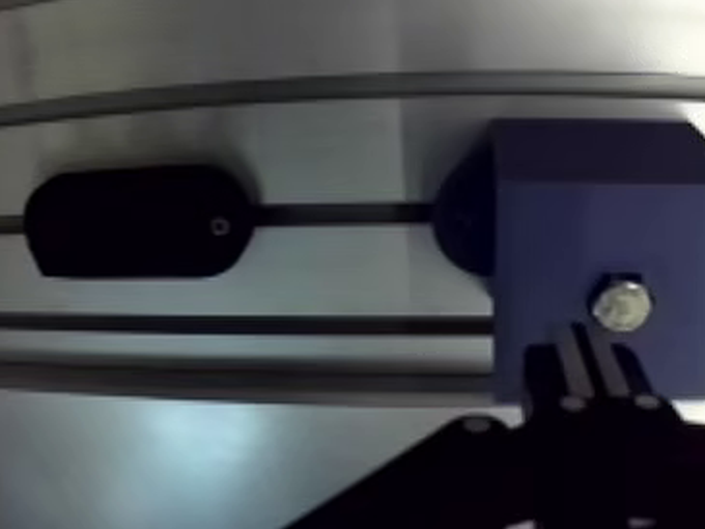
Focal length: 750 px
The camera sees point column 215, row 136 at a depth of 11.0 inches.
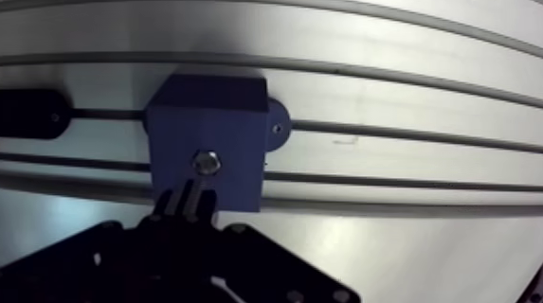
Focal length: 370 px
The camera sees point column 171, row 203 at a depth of 6.0 inches.
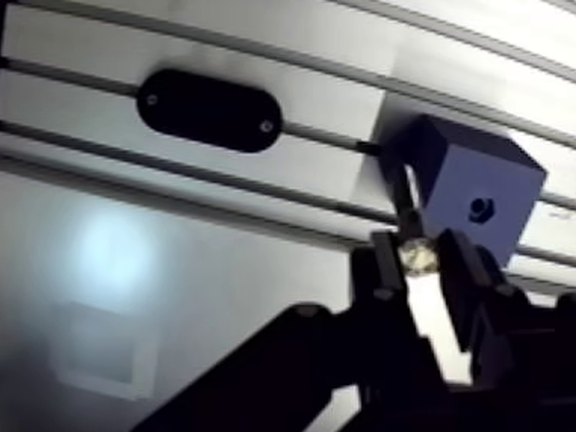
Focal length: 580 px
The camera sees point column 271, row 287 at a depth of 17.9 inches.
